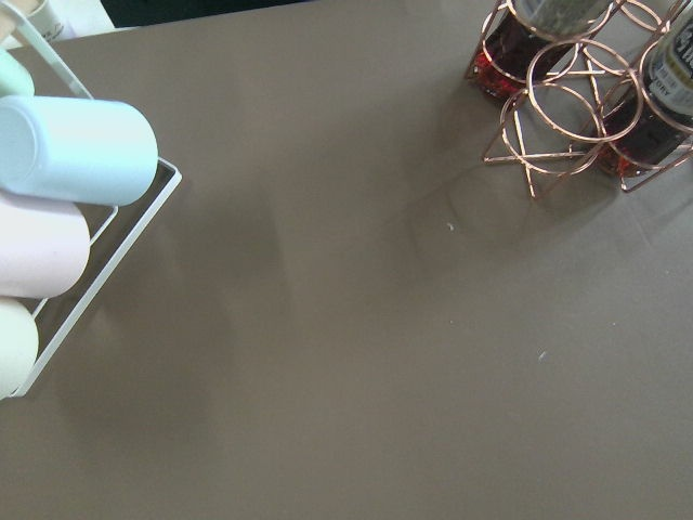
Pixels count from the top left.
Operator: Tell me the distance from the camera to pixel (358, 158).
Robot: 478 mm
Operator: Check whether pixel (264, 18) lies at a greater depth than pixel (524, 304). (yes/no)
Robot: Yes
Operator: I'm wondering how far pixel (264, 18) is from pixel (524, 304).
Robot: 383 mm
Operator: distance from camera to pixel (369, 193)?
Robot: 468 mm
Operator: What's the depth of pixel (408, 20) in this frame?
Robot: 530 mm
Operator: Estimate depth: pixel (469, 147).
Robot: 489 mm
Operator: Estimate depth: pixel (551, 135).
Robot: 498 mm
